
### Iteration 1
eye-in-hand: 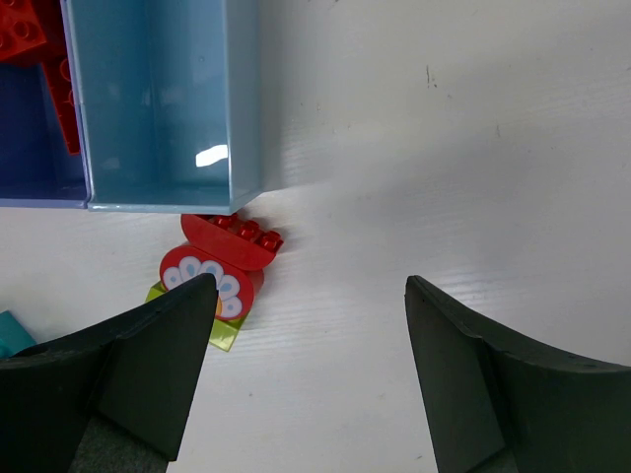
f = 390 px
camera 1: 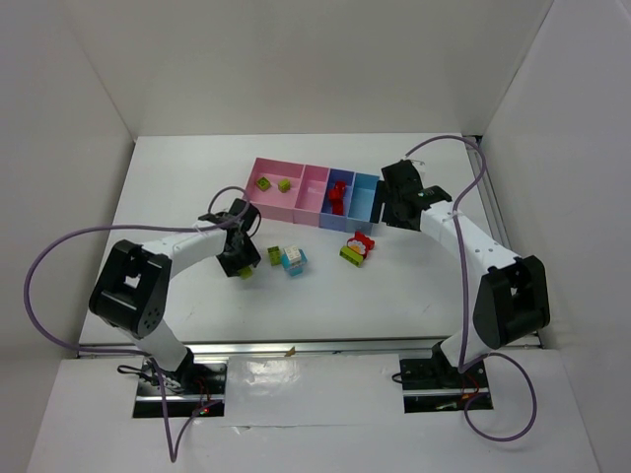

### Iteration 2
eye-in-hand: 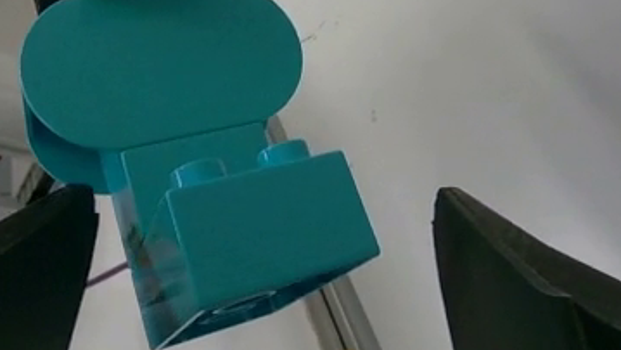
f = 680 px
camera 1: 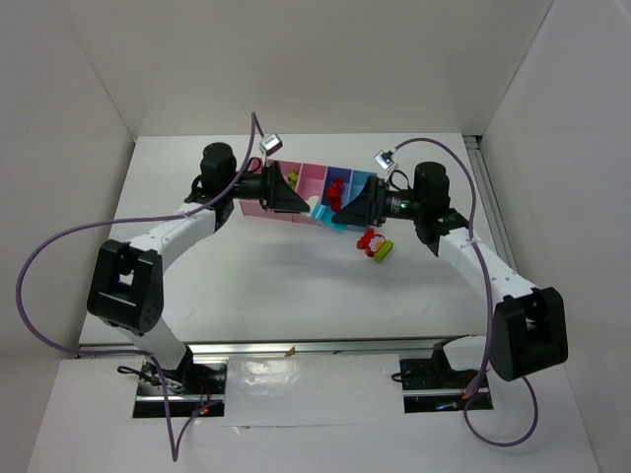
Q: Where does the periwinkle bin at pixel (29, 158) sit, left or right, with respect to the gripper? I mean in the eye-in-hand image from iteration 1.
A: Left
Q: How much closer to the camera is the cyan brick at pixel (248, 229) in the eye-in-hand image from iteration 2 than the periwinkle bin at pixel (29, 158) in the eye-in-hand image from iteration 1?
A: 13.5 centimetres
